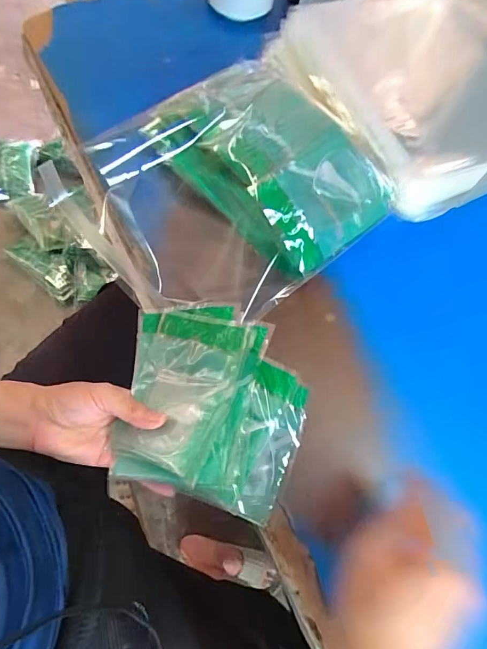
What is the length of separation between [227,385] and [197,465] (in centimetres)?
7.0

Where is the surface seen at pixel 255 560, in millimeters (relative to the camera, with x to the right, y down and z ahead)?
(23, 563, 944)

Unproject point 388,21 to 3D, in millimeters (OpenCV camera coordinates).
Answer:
(205, -440, 666)

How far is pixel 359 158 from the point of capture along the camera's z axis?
47.4cm

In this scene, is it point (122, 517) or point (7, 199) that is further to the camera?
point (7, 199)

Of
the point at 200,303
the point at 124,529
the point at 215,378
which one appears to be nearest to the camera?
the point at 215,378

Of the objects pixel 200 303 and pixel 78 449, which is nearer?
pixel 78 449

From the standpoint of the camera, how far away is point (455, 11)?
0.678 metres

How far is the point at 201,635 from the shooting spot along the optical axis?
1.562 ft

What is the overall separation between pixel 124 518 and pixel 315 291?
1.199 feet

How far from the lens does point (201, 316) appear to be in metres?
0.399

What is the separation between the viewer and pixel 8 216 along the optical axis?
4.411 feet

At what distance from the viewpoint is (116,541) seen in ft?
1.558

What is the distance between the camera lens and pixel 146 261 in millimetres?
461

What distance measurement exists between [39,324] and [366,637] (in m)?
1.147

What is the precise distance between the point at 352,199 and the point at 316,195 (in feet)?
0.152

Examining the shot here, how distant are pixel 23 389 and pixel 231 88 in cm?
38.9

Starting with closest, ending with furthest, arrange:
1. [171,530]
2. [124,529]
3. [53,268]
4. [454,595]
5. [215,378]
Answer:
1. [454,595]
2. [215,378]
3. [124,529]
4. [171,530]
5. [53,268]

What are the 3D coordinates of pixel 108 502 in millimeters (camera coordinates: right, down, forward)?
(-173, 227, 491)

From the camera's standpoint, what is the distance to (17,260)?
1.242 meters

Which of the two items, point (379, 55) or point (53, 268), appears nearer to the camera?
point (379, 55)

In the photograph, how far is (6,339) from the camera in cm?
115.6

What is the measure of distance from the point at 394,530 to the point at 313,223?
29.3 centimetres
